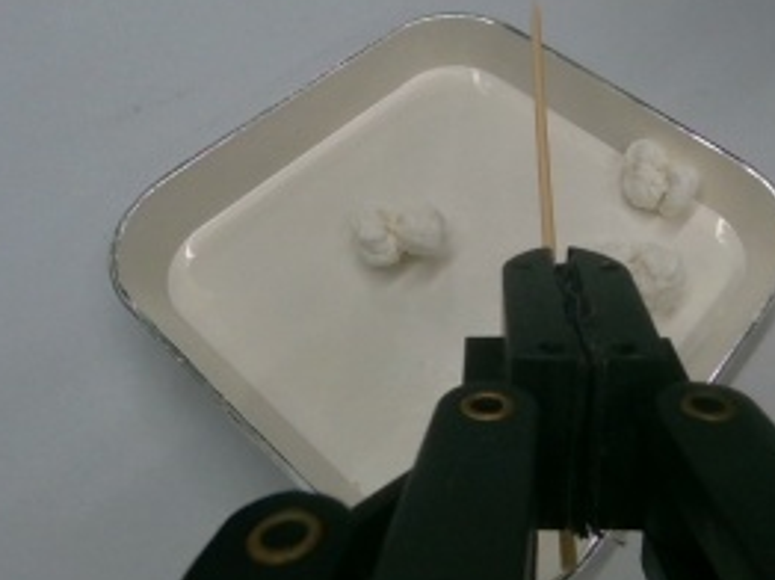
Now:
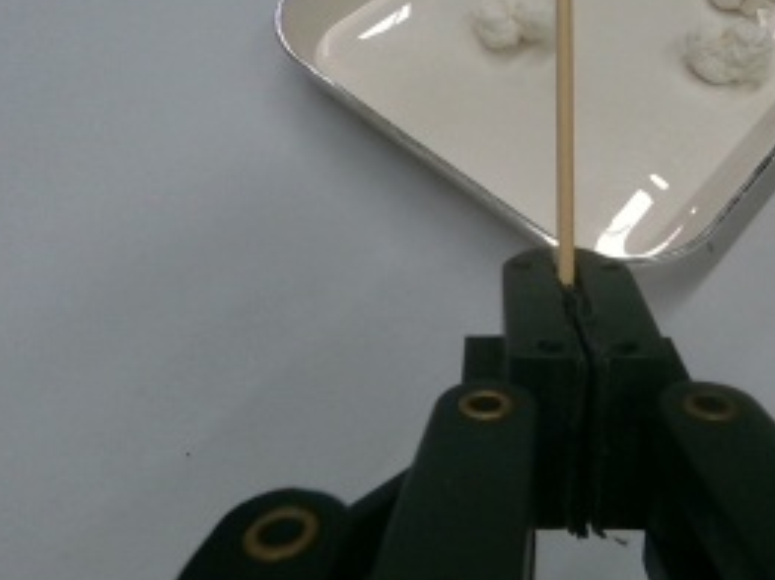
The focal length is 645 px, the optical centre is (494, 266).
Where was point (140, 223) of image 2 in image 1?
out of view
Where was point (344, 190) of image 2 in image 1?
[174, 464]
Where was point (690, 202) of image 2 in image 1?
hidden
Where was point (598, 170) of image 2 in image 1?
hidden
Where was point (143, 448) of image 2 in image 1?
out of view
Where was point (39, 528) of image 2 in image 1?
out of view
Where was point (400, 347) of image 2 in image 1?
out of view
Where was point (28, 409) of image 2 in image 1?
out of view
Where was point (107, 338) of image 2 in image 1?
out of view
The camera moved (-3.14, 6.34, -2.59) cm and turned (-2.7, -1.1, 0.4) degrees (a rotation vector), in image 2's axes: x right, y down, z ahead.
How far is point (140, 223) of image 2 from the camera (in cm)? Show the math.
Same point in image 1: out of view, so can't triangulate
Depth ≈ 17.8 cm
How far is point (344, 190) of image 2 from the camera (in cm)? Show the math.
Same point in image 1: (174, 464)
Lens distortion: small
Without the rotation = (174, 464) rotated by (2.7, 1.1, -0.4) degrees = (195, 432)
Disparity in y = 432 − 190 = 242 px
Pixels from centre = 432 − 266 = 166 px
Depth = (focal length × move down − pixels from centre × move ahead) / disparity = (645 × 6.34 − 166 × (-2.59)) / 242 = (4089.3 − (-429.94)) / 242 = 4519.24 / 242 = 18.7 cm
